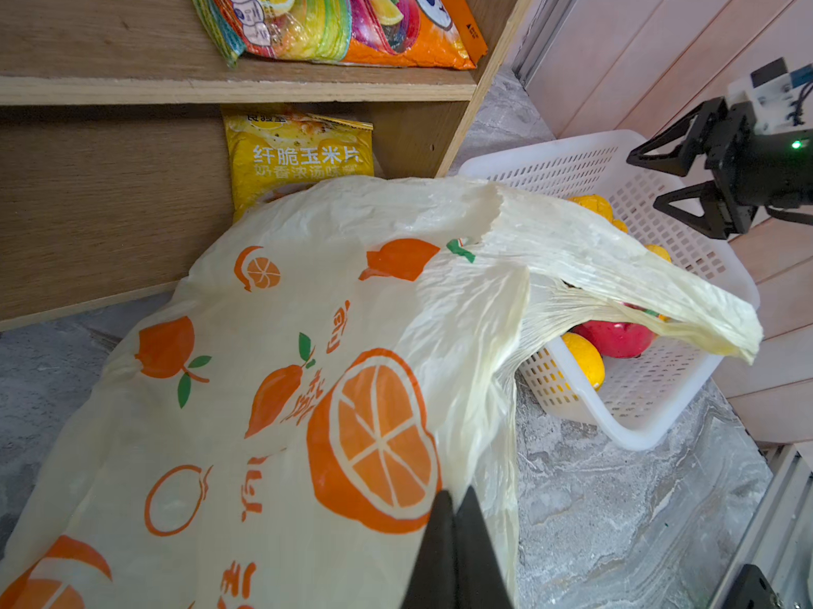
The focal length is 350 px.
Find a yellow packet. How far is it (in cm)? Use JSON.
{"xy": [288, 148], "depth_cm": 31.2}
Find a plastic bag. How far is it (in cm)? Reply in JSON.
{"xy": [378, 25], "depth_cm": 18.4}
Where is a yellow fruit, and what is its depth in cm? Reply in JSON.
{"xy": [590, 352], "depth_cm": 32.9}
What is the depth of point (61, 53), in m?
0.134
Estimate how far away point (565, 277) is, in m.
0.165
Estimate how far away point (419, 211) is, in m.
0.198
